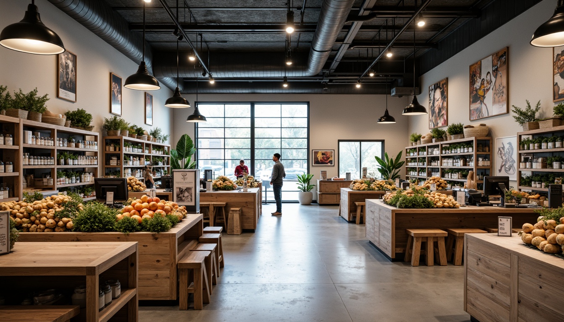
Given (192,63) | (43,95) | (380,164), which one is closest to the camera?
(43,95)

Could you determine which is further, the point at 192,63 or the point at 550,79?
the point at 192,63

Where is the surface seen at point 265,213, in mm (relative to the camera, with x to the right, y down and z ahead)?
(-507, 1612, 10375)

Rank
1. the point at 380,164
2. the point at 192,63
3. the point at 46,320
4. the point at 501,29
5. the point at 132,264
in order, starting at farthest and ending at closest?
the point at 380,164
the point at 192,63
the point at 501,29
the point at 132,264
the point at 46,320

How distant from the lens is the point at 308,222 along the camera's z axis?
8672mm

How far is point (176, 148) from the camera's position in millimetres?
11617

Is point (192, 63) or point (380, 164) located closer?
point (192, 63)

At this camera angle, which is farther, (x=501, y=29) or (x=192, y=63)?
(x=192, y=63)

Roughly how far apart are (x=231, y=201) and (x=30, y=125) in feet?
13.0

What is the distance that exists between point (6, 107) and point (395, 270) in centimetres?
578

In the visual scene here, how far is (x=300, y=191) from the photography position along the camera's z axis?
41.8 feet

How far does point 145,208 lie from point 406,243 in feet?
12.8

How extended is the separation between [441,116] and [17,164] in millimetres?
10065

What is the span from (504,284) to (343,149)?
35.2ft

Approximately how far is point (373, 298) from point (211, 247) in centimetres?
193

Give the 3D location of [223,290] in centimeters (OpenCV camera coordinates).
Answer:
(-70, 153, 400)

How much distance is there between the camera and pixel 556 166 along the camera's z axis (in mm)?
5340

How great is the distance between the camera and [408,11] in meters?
6.71

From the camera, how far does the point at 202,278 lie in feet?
11.7

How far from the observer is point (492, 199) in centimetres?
549

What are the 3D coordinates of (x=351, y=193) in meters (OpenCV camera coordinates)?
(1.80, 0.85, 8.77)

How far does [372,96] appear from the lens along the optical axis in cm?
1315

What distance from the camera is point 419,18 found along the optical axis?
662 centimetres
